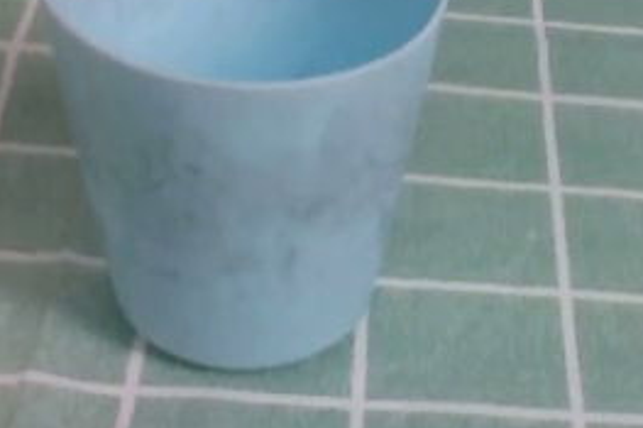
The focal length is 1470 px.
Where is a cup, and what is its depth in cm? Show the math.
Pixel: (245, 113)
Opposite edges: (79, 155), (429, 73)
Apparent size = √((429 − 79)² + (155 − 73)²) = 359 px
Real size ≈ 7.2 cm
Distance = focal length × real size / apparent size = 1470 × 7.2 / 359 = 29.5 cm
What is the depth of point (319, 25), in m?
0.343
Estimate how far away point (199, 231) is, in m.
0.295
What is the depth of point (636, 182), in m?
0.408
